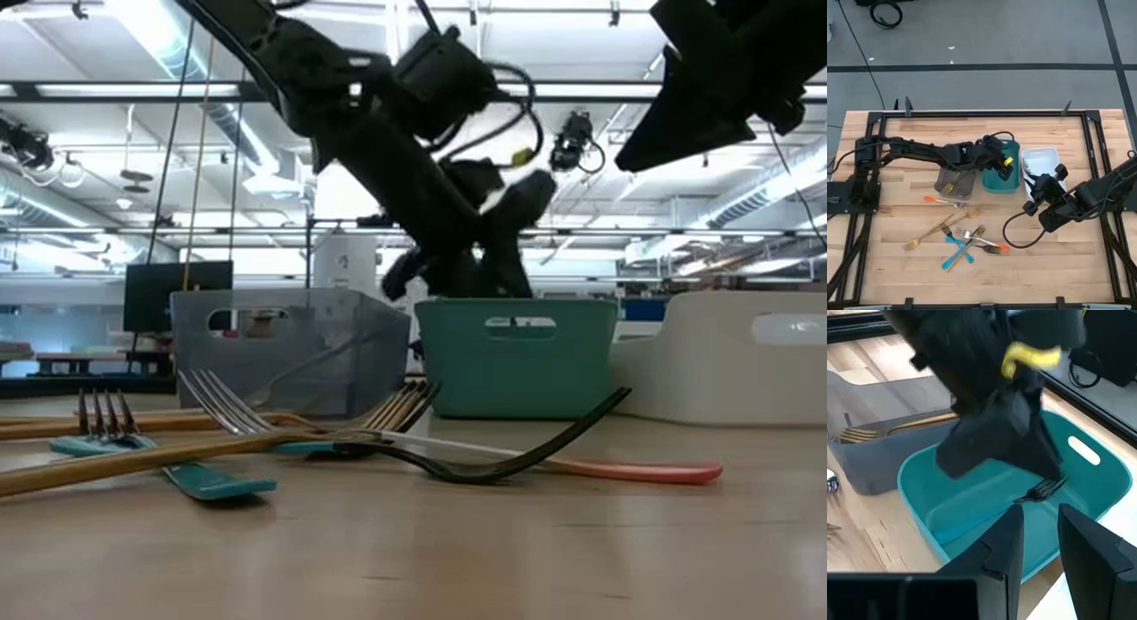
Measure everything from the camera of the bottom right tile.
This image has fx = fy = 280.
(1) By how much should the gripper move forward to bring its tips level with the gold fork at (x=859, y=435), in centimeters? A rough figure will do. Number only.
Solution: 25
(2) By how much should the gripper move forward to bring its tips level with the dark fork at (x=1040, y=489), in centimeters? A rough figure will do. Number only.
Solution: 22
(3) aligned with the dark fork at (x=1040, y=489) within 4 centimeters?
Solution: no
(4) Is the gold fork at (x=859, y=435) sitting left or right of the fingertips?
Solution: left
